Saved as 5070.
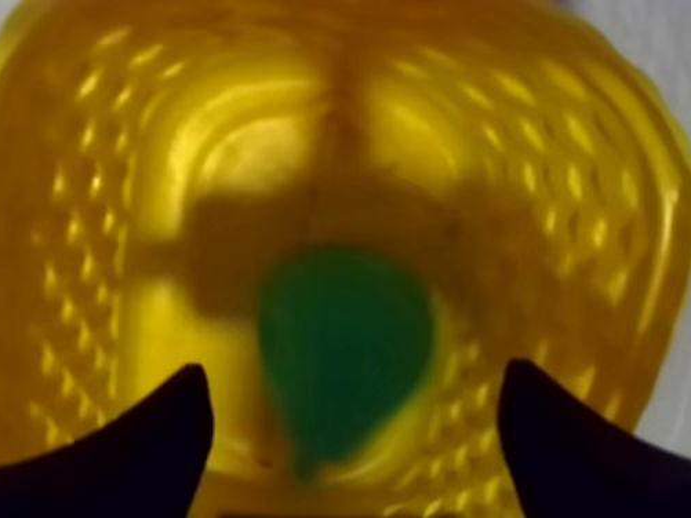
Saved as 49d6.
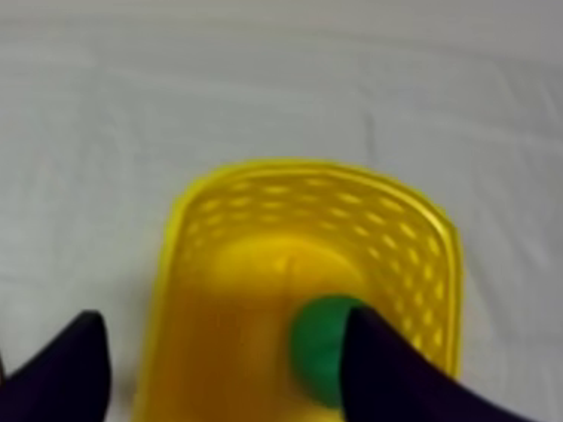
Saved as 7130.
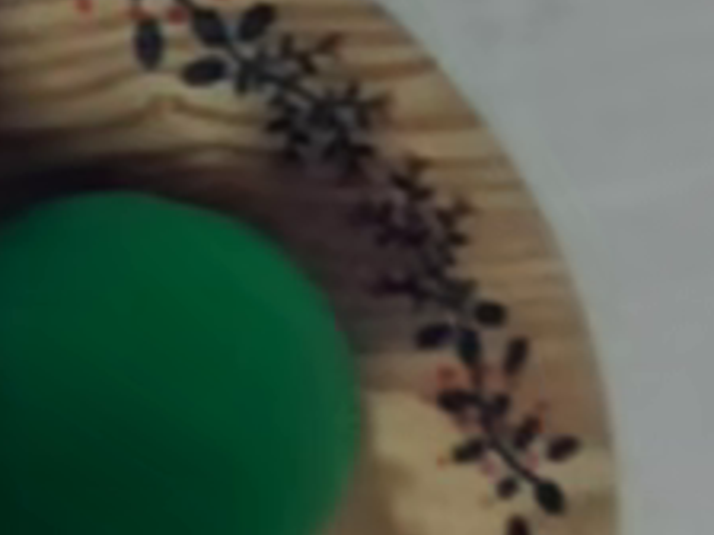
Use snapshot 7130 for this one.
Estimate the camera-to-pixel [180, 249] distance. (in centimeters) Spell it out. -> sixteen centimetres
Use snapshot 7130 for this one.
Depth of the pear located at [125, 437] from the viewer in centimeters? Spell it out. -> fifteen centimetres
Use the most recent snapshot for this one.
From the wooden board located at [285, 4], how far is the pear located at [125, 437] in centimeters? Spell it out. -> eight centimetres
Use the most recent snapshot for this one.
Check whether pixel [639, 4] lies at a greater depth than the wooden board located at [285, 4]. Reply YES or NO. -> YES
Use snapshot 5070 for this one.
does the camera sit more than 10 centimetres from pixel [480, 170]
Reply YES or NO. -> YES
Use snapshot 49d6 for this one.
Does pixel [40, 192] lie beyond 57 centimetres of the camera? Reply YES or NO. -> NO
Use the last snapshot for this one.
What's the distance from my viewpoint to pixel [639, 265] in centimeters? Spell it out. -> twenty-five centimetres
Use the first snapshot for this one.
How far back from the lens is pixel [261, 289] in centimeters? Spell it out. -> nineteen centimetres
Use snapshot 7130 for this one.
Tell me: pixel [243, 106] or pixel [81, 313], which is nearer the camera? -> pixel [81, 313]
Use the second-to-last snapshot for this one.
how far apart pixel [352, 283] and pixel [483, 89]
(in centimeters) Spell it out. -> twenty-three centimetres
